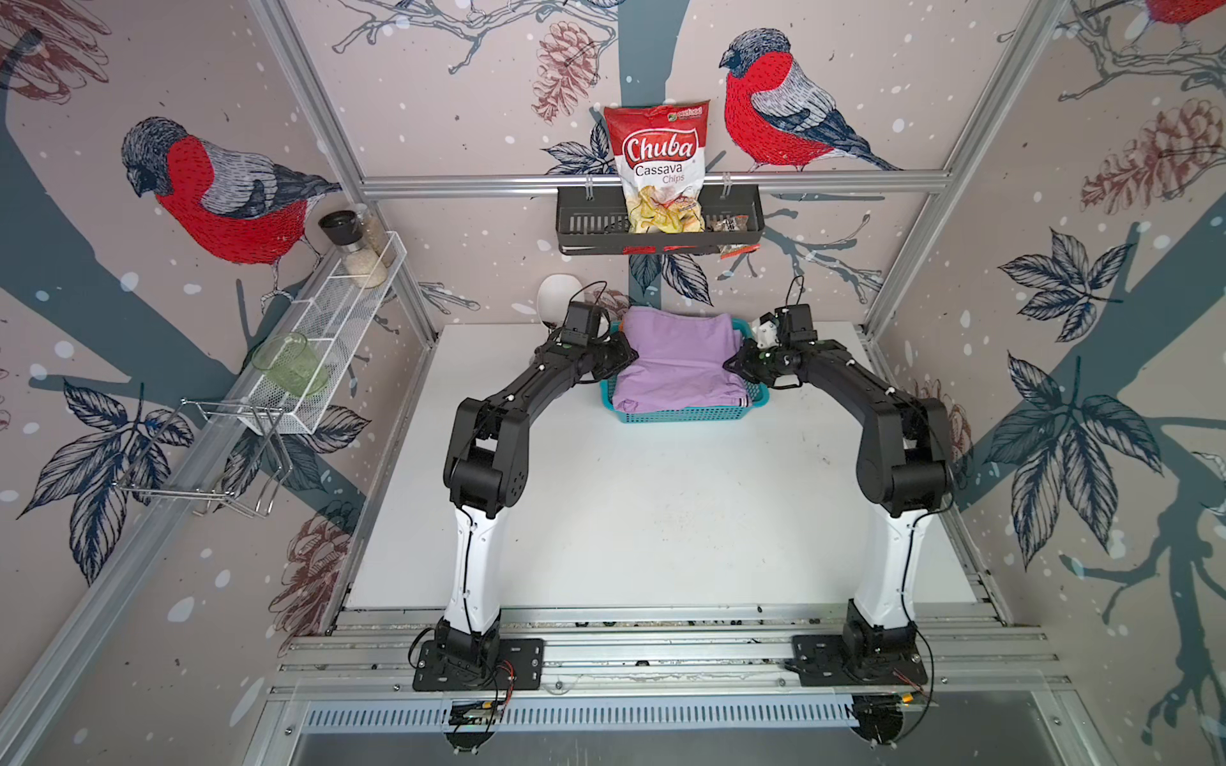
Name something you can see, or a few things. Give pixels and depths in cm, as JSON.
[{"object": "red Chuba chips bag", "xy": [659, 149], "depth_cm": 81.3}, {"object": "black lid spice jar", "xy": [345, 228], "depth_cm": 79.8}, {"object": "green glass bowl", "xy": [294, 366], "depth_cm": 67.8}, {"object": "small glass spice jar", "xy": [375, 235], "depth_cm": 87.0}]
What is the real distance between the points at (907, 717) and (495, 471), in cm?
72.3
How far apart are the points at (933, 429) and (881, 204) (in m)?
0.66
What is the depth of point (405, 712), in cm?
71.3
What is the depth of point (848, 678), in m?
0.73
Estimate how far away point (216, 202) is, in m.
0.66
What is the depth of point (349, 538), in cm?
93.1
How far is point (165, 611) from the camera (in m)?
0.58
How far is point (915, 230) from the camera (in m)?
1.04
